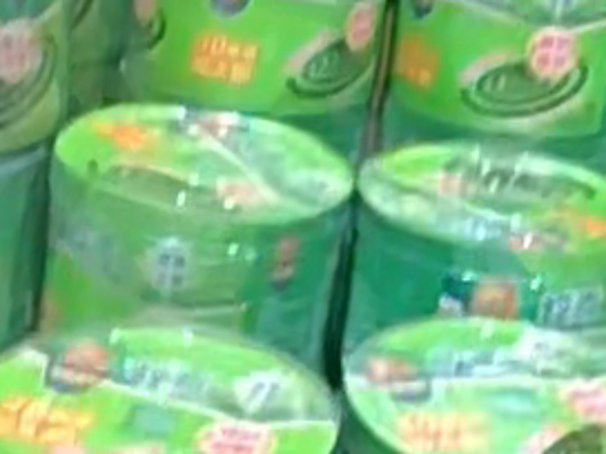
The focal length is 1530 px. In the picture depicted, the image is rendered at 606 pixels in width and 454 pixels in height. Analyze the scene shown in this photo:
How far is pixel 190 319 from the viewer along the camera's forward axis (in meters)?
0.658

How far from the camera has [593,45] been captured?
763 mm

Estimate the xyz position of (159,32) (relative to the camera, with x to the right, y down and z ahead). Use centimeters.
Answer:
(-7.2, -9.8, 77.4)

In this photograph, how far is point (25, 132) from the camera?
2.291ft

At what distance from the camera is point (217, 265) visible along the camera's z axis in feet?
2.152

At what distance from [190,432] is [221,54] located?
0.837 feet

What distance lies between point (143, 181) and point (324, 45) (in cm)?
14.3

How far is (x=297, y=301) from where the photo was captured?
2.231ft

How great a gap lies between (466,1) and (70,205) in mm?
224

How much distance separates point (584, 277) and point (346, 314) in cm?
11.5

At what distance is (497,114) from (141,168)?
0.659 ft

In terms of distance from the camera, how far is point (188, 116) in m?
0.739

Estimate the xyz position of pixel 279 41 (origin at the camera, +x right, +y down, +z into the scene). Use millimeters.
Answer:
(-12, -92, 760)

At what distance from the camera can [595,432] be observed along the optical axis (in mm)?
578

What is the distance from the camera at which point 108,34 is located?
0.807 meters

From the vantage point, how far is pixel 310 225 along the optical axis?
26.50 inches

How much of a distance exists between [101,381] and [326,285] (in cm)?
15.6

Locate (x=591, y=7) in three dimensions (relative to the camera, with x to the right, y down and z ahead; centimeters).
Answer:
(14.2, -10.8, 75.4)
